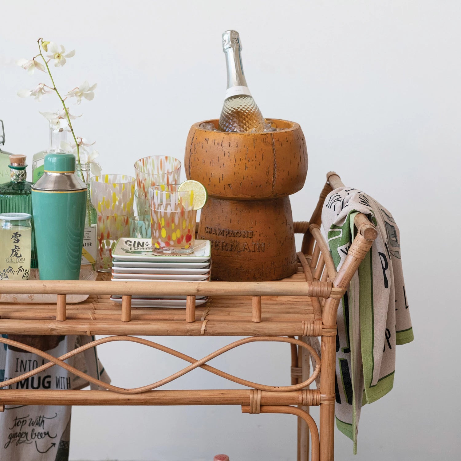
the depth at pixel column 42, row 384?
190.9 cm
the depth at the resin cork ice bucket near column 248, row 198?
161.3 cm
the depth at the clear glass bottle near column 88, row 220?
165.3 cm
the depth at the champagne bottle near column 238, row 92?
167.9 cm
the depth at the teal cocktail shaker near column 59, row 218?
151.0 cm
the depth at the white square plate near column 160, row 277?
150.7 cm
